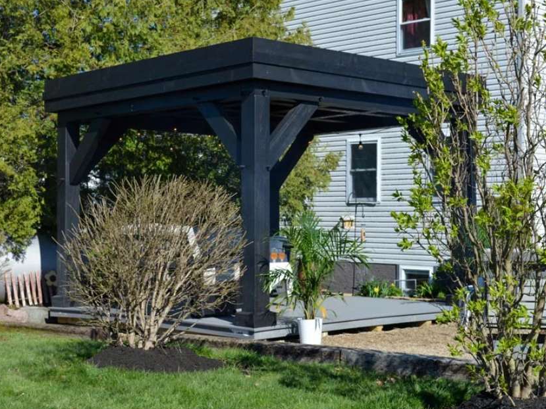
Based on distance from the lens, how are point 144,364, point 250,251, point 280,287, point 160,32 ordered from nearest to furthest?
point 144,364, point 250,251, point 280,287, point 160,32

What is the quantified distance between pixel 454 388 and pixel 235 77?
4.91m

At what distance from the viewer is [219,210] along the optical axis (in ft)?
31.0

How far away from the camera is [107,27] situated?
16.4 metres

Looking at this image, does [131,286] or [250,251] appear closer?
[131,286]

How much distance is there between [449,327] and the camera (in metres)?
13.7

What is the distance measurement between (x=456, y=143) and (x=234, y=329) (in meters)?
5.02

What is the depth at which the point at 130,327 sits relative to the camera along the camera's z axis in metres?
9.00

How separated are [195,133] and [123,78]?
3.44 metres

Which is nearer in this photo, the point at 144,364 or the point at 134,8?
the point at 144,364

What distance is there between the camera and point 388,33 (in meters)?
20.3

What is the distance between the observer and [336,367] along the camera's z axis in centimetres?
891

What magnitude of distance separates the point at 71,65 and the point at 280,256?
4.86 m

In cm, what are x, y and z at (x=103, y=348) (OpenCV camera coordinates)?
(-169, 143, 948)

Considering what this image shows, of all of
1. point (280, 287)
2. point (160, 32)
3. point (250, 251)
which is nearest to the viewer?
point (250, 251)

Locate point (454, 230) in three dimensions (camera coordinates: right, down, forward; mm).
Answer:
(1208, 173, 6336)

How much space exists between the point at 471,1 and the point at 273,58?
4.66m

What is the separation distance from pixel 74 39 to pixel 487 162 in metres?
11.5

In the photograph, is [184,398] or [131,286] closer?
[184,398]

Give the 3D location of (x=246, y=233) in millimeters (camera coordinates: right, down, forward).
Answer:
(-302, 336, 10930)

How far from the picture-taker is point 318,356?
30.6 ft

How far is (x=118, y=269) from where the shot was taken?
882 centimetres

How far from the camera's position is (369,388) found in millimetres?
7808
